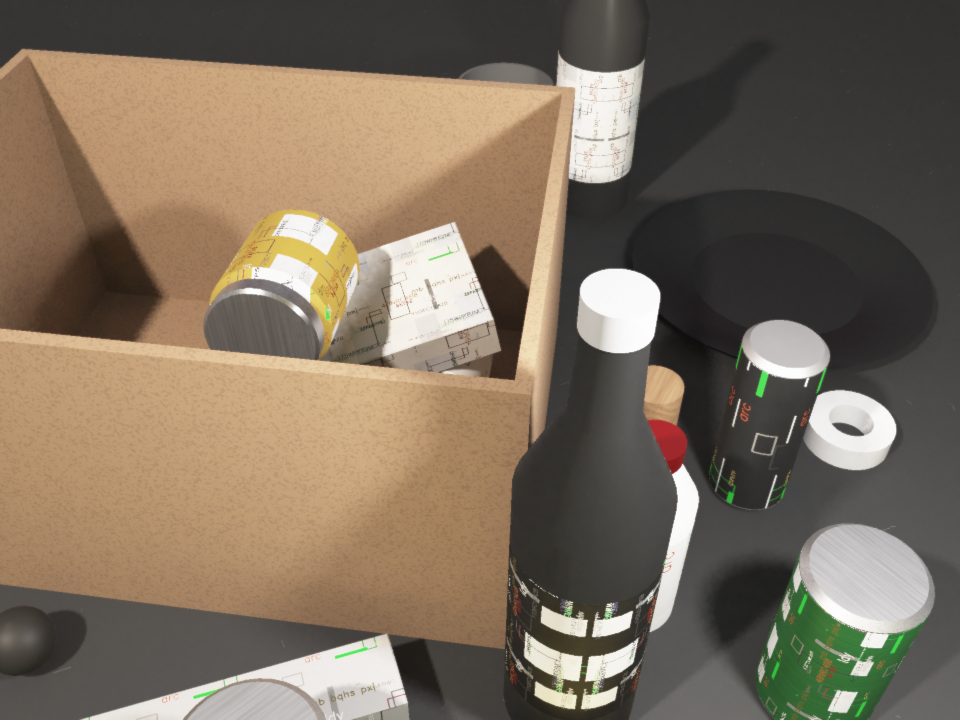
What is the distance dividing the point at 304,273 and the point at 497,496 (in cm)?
18.3

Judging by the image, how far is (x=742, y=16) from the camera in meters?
1.271

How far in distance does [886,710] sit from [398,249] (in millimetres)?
425

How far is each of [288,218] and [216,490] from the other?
0.601ft

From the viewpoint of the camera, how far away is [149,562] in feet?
1.900

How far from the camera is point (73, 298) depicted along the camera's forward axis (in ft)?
2.573

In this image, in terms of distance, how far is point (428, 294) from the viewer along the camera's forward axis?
2.147 feet

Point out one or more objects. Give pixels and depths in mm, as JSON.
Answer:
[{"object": "jar", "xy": [284, 288], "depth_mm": 555}]

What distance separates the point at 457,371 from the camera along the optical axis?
671 mm

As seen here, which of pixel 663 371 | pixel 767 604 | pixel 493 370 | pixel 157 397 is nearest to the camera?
pixel 157 397

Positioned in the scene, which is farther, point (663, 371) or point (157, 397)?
point (663, 371)

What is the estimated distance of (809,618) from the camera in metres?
0.487

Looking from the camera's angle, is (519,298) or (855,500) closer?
(855,500)

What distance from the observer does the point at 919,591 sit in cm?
47.7

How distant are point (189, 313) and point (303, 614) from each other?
0.327 m

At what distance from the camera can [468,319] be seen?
63.7 centimetres

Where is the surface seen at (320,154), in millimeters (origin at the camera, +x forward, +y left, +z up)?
(712, 118, 152)

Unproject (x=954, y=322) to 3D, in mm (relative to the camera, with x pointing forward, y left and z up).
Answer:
(816, -402, 32)
